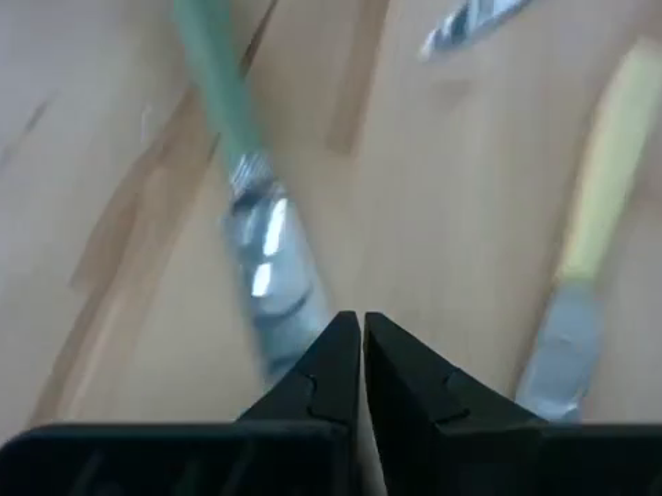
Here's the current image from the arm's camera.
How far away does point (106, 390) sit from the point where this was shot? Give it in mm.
Its depth is about 104 millimeters.

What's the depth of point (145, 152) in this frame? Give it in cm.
That's 13.6 centimeters.

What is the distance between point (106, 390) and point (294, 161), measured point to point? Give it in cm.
Somewhere around 8.4 centimeters.

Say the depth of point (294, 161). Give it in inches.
5.6 inches, roughly.

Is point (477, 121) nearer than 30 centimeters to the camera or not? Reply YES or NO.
YES.

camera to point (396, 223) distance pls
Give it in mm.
The camera is 137 millimeters from point (396, 223).

